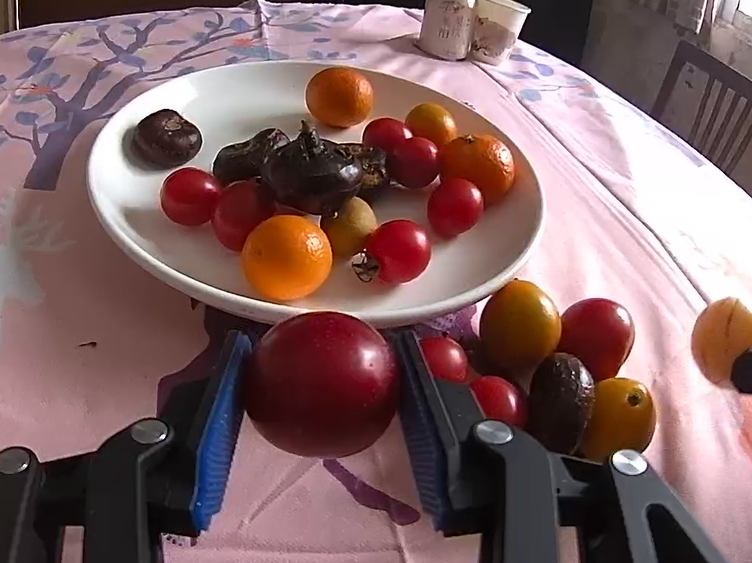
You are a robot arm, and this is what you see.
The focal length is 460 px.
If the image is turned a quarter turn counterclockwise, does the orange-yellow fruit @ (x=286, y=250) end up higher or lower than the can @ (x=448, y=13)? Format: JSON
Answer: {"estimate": "lower"}
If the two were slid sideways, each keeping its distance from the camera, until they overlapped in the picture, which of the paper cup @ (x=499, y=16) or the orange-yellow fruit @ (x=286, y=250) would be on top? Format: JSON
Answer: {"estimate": "the orange-yellow fruit"}
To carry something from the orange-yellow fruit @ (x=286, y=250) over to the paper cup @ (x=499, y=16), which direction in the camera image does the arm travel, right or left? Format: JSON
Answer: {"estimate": "right"}
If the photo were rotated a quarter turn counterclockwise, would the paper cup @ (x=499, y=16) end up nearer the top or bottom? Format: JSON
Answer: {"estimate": "top"}
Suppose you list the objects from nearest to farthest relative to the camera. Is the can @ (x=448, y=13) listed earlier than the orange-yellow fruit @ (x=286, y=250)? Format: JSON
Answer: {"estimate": "no"}
